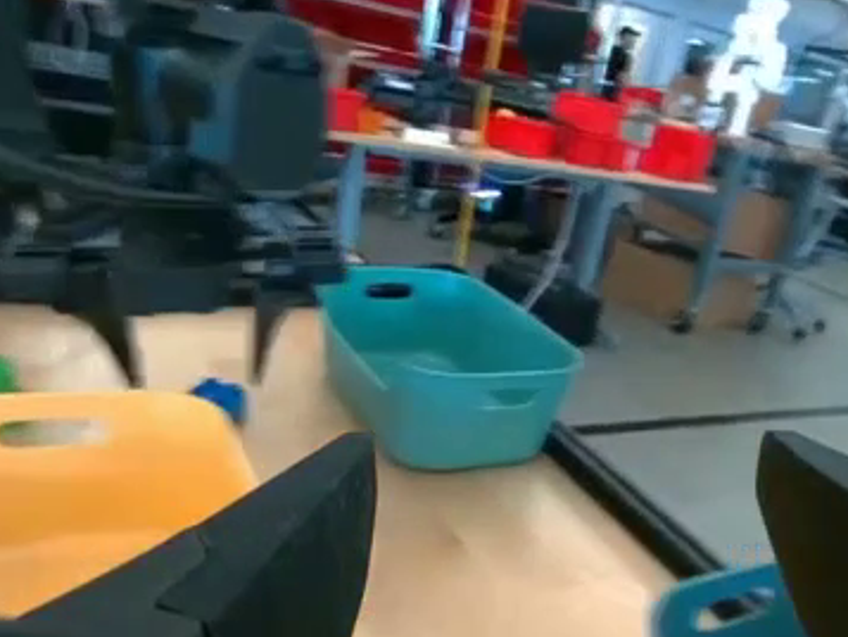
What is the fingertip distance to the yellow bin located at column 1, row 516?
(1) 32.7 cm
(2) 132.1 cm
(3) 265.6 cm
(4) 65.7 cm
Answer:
(1) 32.7 cm
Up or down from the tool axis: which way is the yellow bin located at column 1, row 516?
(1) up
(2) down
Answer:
(2) down
